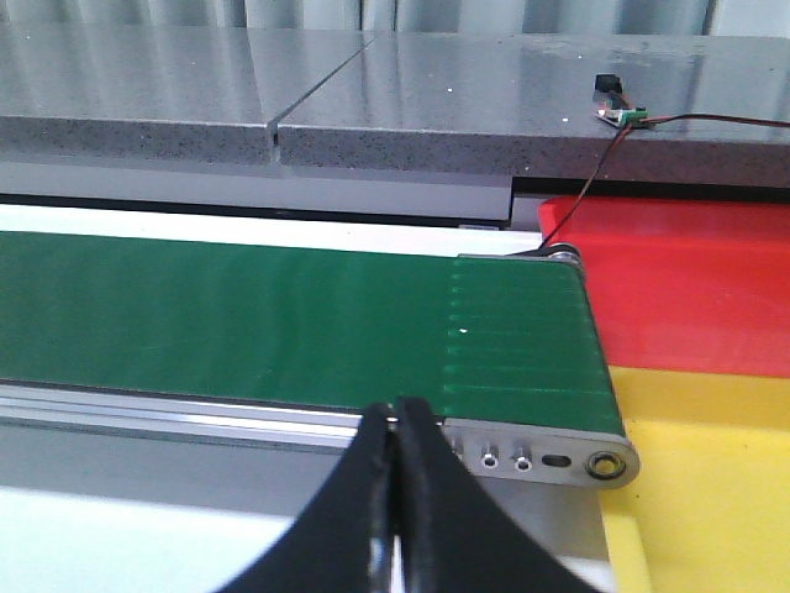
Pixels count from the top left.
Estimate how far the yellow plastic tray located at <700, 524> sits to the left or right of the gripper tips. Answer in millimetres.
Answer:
Best guess: 143 millimetres right.
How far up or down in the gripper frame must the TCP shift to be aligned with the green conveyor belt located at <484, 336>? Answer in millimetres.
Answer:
It's 64 millimetres down in the gripper's frame.
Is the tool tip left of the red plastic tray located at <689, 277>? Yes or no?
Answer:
yes
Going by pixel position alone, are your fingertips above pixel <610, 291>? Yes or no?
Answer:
No.
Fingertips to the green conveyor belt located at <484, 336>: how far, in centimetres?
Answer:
20.0 centimetres away.
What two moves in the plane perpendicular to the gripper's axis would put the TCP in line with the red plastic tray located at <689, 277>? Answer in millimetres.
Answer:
The gripper should go 234 millimetres right and 98 millimetres down.
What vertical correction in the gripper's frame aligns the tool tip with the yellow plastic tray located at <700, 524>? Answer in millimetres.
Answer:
Move 140 millimetres down.
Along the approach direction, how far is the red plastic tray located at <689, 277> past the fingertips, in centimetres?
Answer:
About 36.7 centimetres along the axis.
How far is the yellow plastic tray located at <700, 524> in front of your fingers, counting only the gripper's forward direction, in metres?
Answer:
Approximately 0.136 metres.
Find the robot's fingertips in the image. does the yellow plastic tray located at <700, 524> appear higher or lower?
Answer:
The yellow plastic tray located at <700, 524> is lower in the image.
